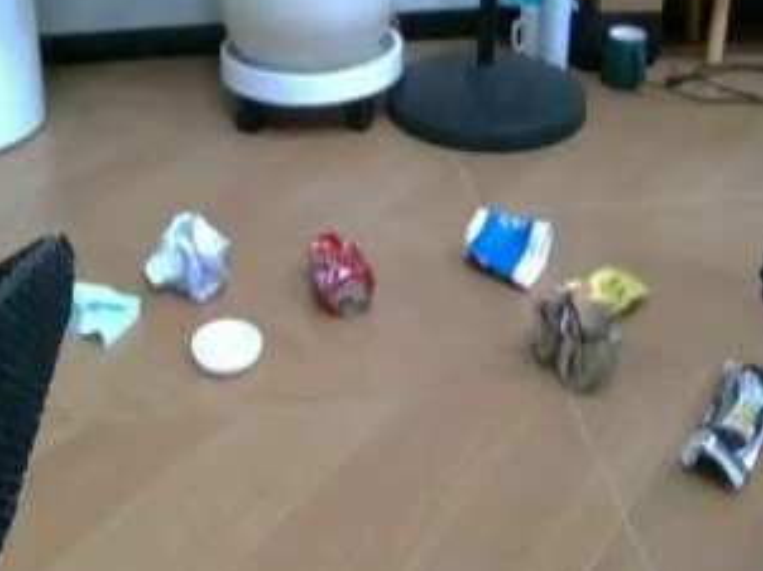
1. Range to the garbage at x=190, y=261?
Roughly 116.9 centimetres from the viewpoint.
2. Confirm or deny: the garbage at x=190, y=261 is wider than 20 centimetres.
no
